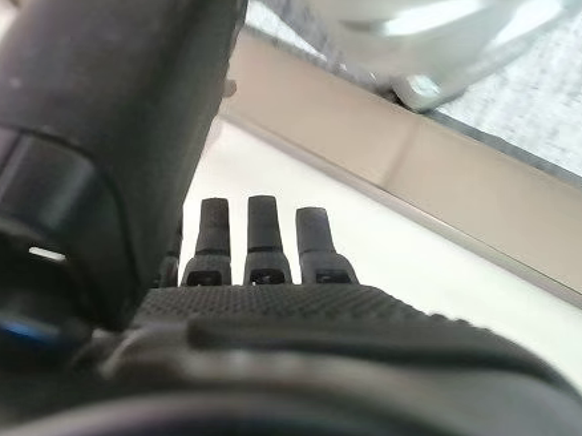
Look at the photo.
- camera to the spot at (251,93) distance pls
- roughly 17.3in
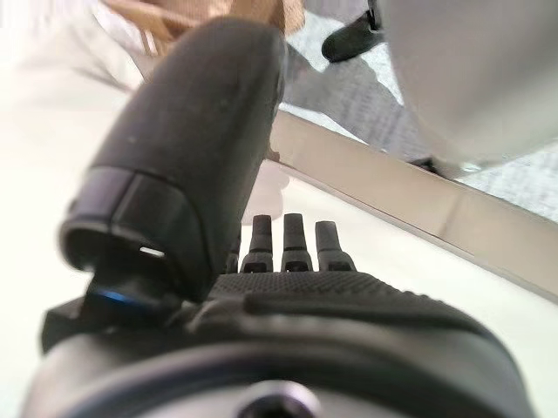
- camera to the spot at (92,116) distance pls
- roughly 13.7in
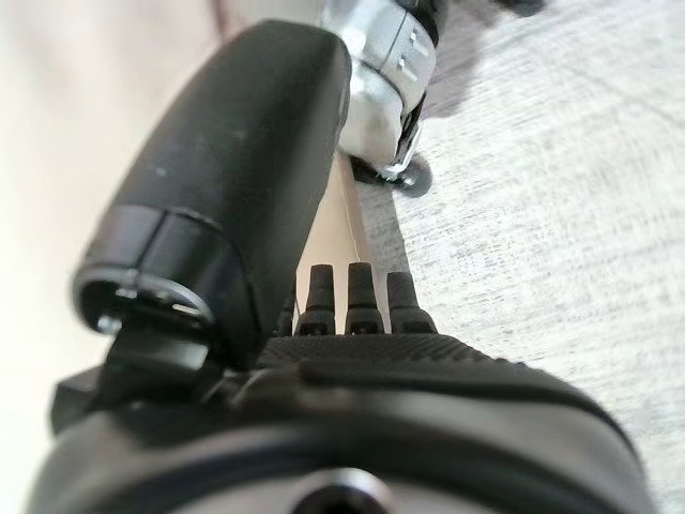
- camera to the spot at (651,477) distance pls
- roughly 20.0in
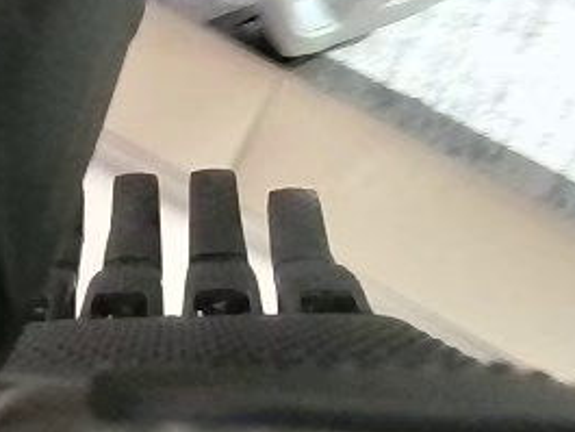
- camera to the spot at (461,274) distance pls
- roughly 16.4in
